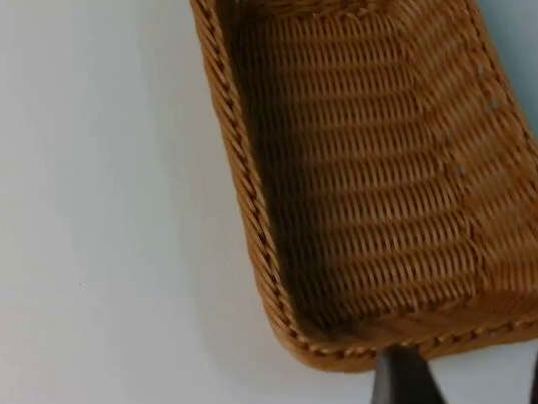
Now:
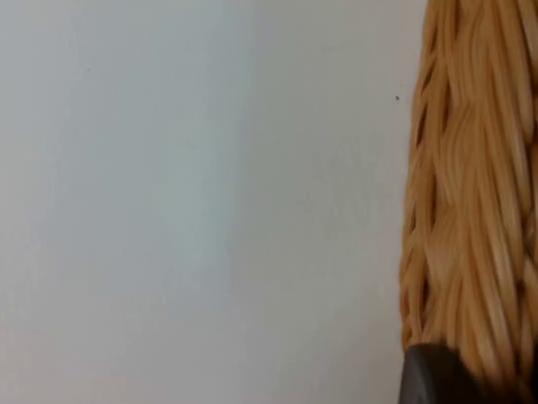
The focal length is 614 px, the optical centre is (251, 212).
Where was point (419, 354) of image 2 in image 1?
on the gripper
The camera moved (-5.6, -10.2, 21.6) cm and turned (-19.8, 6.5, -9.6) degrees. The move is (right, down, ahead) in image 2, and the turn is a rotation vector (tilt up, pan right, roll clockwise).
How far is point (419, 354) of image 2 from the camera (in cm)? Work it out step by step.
Same point in image 1: it moves with the camera, so can't triangulate
Estimated depth ≈ 11.2 cm
